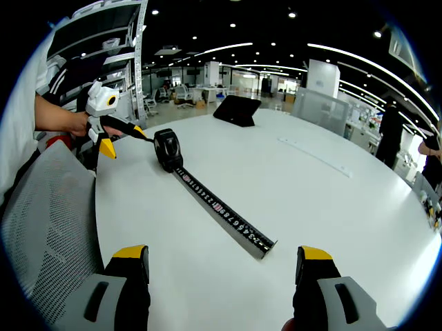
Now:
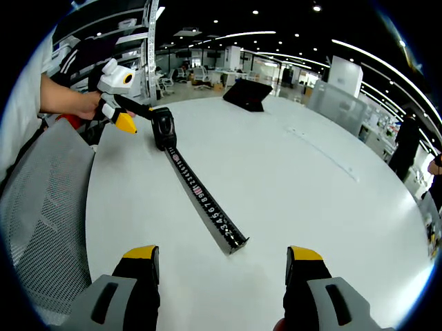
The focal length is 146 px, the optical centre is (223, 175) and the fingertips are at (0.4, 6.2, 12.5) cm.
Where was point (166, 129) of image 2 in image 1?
[173, 150]
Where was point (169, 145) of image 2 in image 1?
[176, 166]
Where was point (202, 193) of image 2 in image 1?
[223, 209]
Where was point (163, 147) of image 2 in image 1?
[171, 168]
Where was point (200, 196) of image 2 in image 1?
[222, 212]
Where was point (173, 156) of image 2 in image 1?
[183, 177]
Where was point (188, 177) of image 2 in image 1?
[204, 196]
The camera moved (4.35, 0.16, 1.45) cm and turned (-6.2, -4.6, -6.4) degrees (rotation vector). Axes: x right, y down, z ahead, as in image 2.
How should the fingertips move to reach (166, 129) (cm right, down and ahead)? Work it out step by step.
Same point in image 1: (173, 150)
Lens distortion: too large to triangulate
Estimated depth ≈ 27.3 cm
Right of the camera ≈ -11.5 cm
Down from the camera ≈ -9.5 cm
Offset = (right, down, depth) - fingertips = (-11.5, -9.5, 27.3) - (0.4, 6.2, 12.5) = (-11.9, -15.7, 14.8) cm
Would closing now pinch that exact spot? no
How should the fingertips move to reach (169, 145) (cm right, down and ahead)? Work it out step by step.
Same point in image 1: (176, 166)
Lens distortion: too large to triangulate
Estimated depth ≈ 29.2 cm
Right of the camera ≈ -11.4 cm
Down from the camera ≈ -6.4 cm
Offset = (right, down, depth) - fingertips = (-11.4, -6.4, 29.2) - (0.4, 6.2, 12.5) = (-11.8, -12.6, 16.7) cm
Would closing now pinch that exact spot? no
